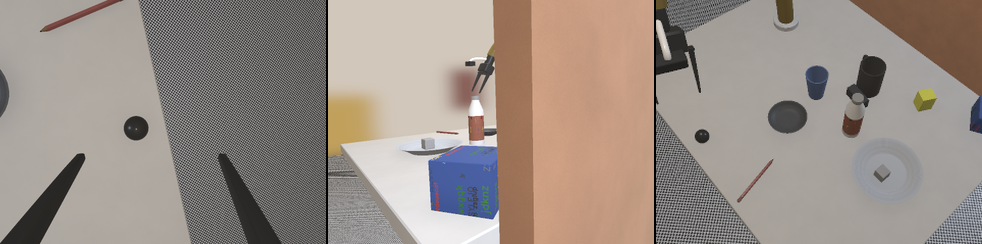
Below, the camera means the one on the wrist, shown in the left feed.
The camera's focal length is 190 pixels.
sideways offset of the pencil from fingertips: Left by 0.126 m
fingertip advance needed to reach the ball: 0.143 m
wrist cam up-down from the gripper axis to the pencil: Up by 0.095 m
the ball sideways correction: Left by 0.034 m
